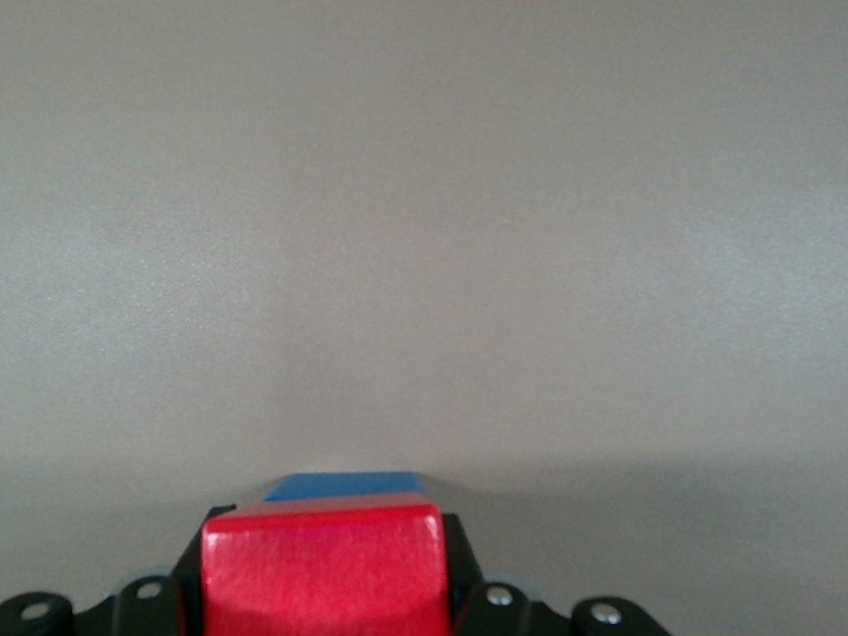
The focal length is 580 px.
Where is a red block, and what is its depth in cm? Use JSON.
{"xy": [326, 591], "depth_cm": 11.9}
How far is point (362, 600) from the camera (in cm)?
11.9
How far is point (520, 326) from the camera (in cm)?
21.5
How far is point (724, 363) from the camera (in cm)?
21.3
